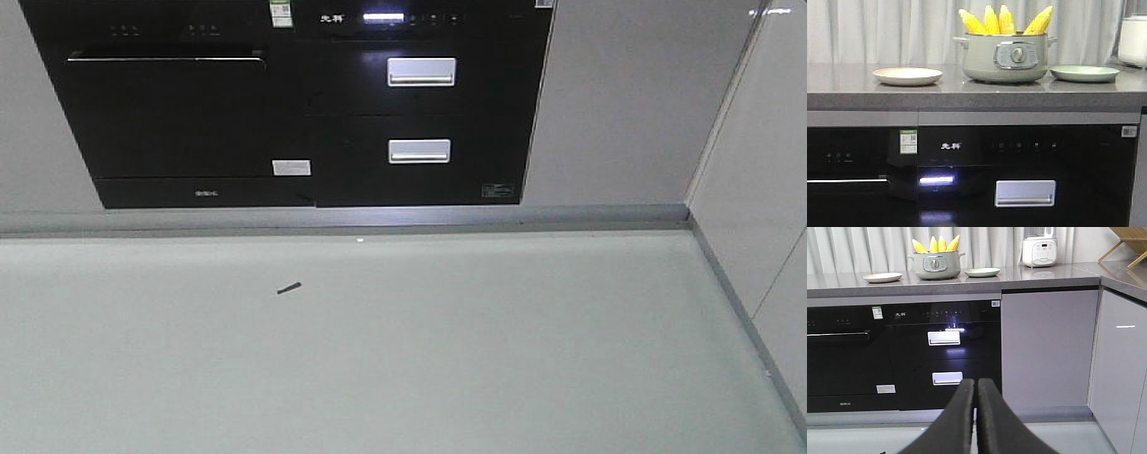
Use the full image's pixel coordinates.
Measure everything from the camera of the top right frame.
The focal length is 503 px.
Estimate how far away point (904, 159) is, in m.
1.31
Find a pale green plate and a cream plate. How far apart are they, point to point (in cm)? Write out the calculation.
Pale green plate: at (1085, 73), depth ≈ 142.4 cm
Cream plate: at (908, 75), depth ≈ 145.5 cm
Offset across the image ≈ 49.9 cm
Depth offset = 145.5 - 142.4 = 3.1 cm
Straight-line distance = √(offset across the image² + depth offset²) = √(49.9² + 3.1²) = 50.0 cm
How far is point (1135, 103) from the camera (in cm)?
130.7
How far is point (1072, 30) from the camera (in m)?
1.90
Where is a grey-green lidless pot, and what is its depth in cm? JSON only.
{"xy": [1005, 58], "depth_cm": 133.7}
